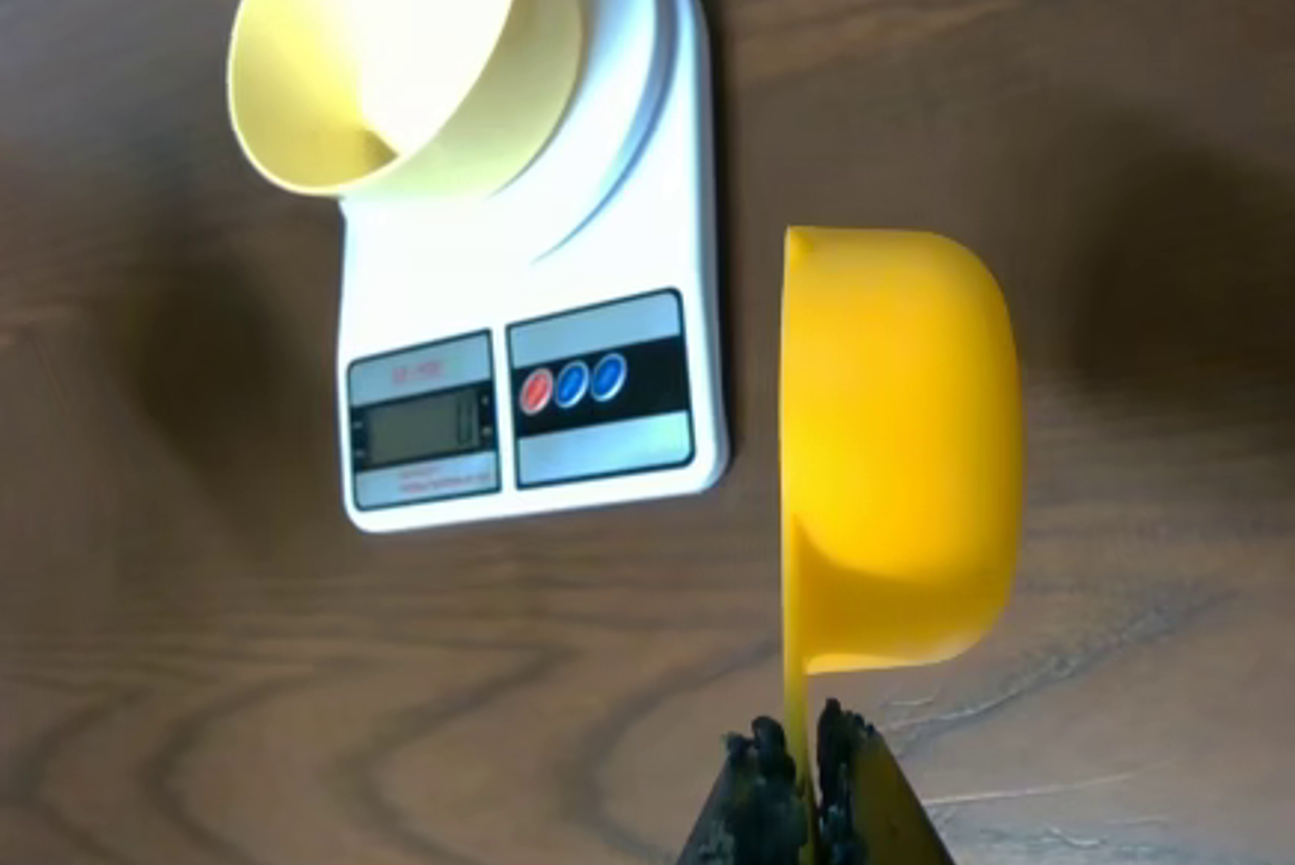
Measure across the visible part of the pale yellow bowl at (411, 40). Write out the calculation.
Physical size ~ 11.3 cm
Edges: (230, 68), (577, 68)
Apparent size = 577 - 230 = 347 px
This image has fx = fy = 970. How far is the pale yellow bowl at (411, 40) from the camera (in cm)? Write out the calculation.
Distance from the camera = focal length * physical size / apparent size = 970 * 11.3 / 347 = 31.6 cm
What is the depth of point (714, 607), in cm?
29.3
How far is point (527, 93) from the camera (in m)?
0.279
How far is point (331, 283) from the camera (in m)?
0.392
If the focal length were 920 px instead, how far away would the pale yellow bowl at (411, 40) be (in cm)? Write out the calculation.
Distance from the camera = focal length * physical size / apparent size = 920 * 11.3 / 347 = 30.0 cm
